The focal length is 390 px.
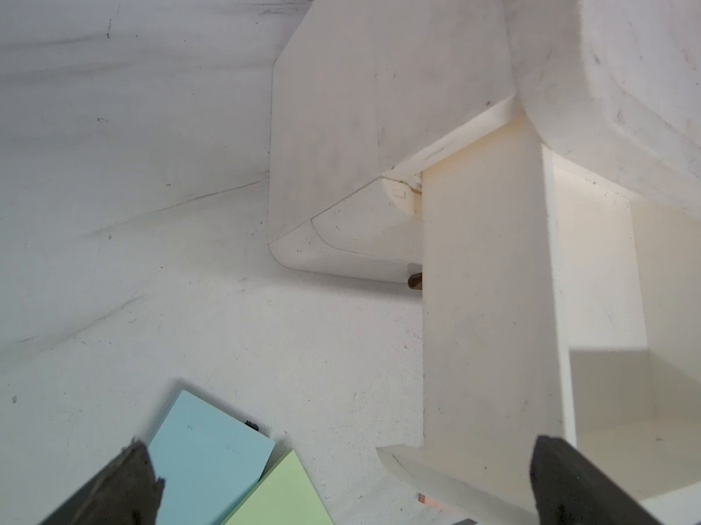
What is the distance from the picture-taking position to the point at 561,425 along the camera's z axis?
0.127 m

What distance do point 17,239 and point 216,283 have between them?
121mm

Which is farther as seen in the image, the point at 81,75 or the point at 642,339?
the point at 642,339

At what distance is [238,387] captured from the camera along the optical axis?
28.7 cm

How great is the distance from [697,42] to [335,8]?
0.748 feet

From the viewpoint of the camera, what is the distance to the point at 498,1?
0.142 meters

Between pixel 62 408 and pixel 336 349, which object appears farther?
pixel 336 349

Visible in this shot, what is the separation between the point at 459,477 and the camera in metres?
0.145

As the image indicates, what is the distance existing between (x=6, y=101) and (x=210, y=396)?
0.728 feet

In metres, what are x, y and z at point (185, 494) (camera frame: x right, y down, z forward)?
(-0.105, 0.137, 0.254)

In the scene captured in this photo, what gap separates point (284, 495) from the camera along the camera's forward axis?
291mm

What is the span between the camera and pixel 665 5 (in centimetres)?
21.6

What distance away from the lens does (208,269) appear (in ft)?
0.941

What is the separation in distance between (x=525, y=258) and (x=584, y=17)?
0.241ft

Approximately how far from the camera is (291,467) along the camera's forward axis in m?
0.296

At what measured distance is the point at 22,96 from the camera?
0.237 metres

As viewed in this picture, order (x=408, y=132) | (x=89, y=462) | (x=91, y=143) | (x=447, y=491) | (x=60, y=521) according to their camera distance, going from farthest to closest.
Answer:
(x=91, y=143), (x=89, y=462), (x=408, y=132), (x=447, y=491), (x=60, y=521)

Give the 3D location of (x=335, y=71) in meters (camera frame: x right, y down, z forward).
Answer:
(-0.010, -0.116, 0.246)

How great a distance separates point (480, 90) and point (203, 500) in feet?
0.902

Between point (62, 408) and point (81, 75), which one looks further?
point (81, 75)

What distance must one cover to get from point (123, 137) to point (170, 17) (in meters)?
0.109

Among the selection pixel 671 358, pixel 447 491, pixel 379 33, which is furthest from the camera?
pixel 671 358

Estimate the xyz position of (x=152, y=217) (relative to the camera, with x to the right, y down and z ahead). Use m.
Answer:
(-0.141, -0.030, 0.270)
